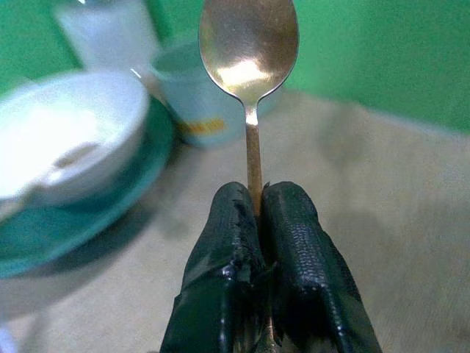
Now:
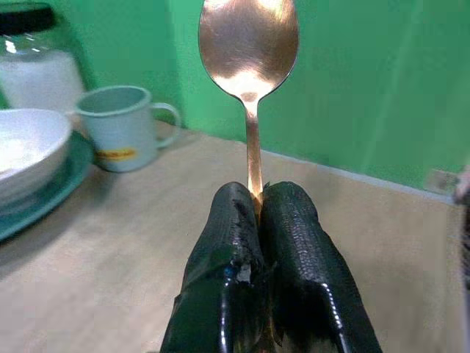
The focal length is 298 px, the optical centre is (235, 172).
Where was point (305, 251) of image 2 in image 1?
on the gripper
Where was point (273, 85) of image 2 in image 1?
moved
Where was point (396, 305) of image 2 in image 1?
out of view
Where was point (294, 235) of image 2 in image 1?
on the gripper
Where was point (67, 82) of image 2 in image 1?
[139, 34]
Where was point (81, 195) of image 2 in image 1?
[162, 179]
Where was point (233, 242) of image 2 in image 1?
on the gripper
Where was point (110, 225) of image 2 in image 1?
[198, 222]
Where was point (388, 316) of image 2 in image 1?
out of view
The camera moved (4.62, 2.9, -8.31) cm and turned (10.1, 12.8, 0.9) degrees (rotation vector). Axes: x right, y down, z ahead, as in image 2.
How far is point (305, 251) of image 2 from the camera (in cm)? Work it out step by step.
Same point in image 1: it moves with the camera, so can't triangulate
Estimated depth ≈ 6.2 cm
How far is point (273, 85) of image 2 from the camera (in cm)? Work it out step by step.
Same point in image 1: it moved, so can't triangulate
Estimated depth ≈ 12.0 cm
